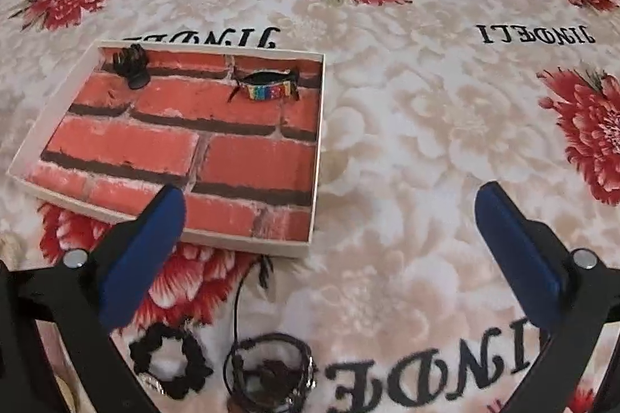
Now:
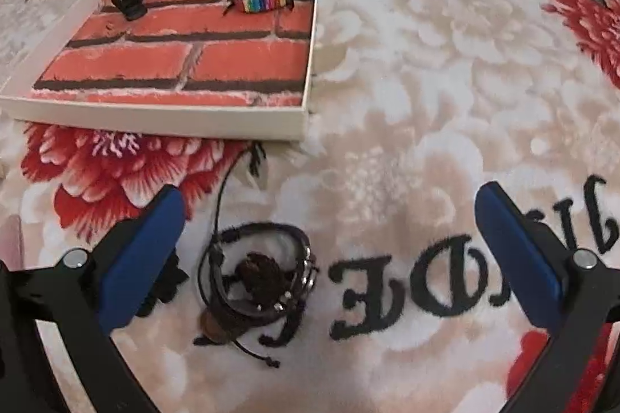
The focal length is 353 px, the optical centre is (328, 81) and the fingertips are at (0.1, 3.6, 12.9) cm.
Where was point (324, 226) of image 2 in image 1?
[323, 336]
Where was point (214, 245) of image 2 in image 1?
[235, 351]
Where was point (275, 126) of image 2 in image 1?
[283, 249]
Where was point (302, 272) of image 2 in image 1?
[306, 377]
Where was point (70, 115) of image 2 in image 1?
[84, 208]
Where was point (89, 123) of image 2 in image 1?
[103, 216]
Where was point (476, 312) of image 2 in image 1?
[434, 404]
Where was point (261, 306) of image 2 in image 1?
[274, 399]
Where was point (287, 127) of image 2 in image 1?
[293, 250]
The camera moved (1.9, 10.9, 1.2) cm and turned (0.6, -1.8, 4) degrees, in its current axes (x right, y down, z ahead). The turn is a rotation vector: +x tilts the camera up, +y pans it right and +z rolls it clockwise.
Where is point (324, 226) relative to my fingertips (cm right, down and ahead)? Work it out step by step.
Same point in image 1: (323, 336)
Lens distortion: too large to triangulate
Estimated depth ≈ 20.6 cm
Right of the camera ≈ -0.2 cm
Down from the camera ≈ 9.0 cm
Offset = (right, down, depth) − fingertips = (-0.2, 9.0, 20.6) − (0.1, 3.6, 12.9) = (-0.3, 5.4, 7.7) cm
Between the fingers? no
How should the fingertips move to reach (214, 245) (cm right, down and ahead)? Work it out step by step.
Same point in image 1: (235, 351)
Lens distortion: too large to triangulate
Estimated depth ≈ 18.3 cm
Right of the camera ≈ -6.7 cm
Down from the camera ≈ 9.6 cm
Offset = (right, down, depth) − fingertips = (-6.7, 9.6, 18.3) − (0.1, 3.6, 12.9) = (-6.8, 6.0, 5.4) cm
Between the fingers? no
